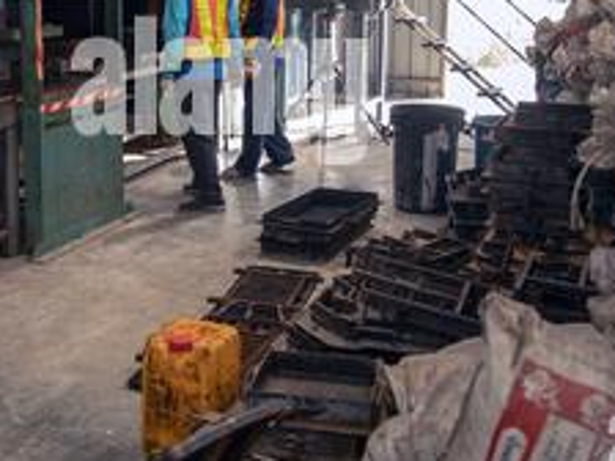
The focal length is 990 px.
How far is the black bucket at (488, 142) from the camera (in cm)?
710.2
